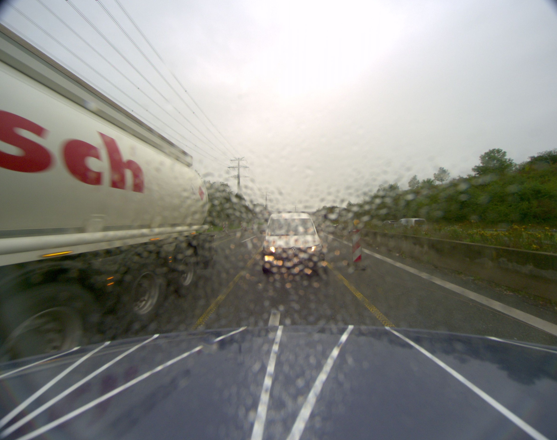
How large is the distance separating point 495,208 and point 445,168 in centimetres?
3471

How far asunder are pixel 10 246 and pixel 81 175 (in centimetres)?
88

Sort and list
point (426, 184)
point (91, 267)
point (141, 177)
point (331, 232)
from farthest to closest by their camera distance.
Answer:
point (426, 184) > point (331, 232) > point (141, 177) > point (91, 267)

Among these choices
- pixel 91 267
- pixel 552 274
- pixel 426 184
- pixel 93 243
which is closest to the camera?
pixel 91 267

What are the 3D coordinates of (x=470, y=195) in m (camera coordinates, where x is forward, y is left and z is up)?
(42.25, -39.46, 5.03)

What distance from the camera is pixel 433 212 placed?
48.6 meters

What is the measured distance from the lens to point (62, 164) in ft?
6.95

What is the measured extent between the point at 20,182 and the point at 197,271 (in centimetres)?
372

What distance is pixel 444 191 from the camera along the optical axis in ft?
167

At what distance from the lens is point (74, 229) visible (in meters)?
2.24

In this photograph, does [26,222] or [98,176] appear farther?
[98,176]

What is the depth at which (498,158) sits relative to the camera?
51.3 meters

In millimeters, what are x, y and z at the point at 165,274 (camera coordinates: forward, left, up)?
(3771, 2040, -988)

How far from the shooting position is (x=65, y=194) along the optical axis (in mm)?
2061

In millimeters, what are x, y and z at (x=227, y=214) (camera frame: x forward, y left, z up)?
(54517, 13492, 1345)

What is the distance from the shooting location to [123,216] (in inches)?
113

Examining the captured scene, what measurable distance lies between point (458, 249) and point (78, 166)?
310 inches

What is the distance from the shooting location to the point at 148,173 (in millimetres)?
3481

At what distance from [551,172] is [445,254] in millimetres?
65547

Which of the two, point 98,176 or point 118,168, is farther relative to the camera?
point 118,168

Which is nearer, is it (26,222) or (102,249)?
(26,222)

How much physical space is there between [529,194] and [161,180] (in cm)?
5778

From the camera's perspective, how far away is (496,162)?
52.5 m
